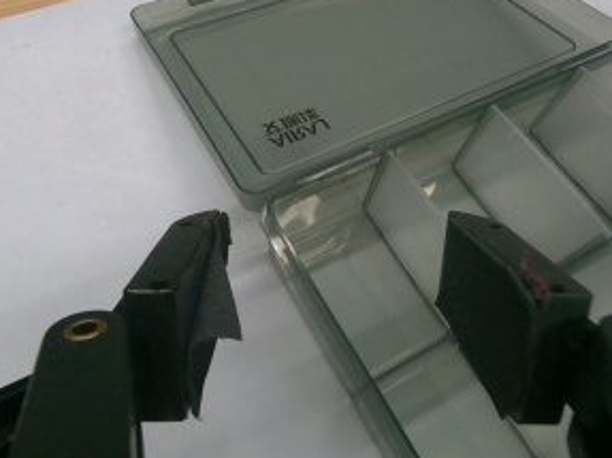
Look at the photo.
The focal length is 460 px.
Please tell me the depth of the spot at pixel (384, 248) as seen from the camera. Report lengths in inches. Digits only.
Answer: 7.6
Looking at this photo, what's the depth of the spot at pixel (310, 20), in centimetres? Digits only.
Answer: 25.1
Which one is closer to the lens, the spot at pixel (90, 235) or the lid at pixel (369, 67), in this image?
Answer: spot at pixel (90, 235)
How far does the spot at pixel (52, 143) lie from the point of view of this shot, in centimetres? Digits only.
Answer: 20.0
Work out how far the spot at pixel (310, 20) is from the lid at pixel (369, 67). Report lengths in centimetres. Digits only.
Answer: 4.4
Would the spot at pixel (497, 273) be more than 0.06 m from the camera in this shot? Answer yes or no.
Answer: yes
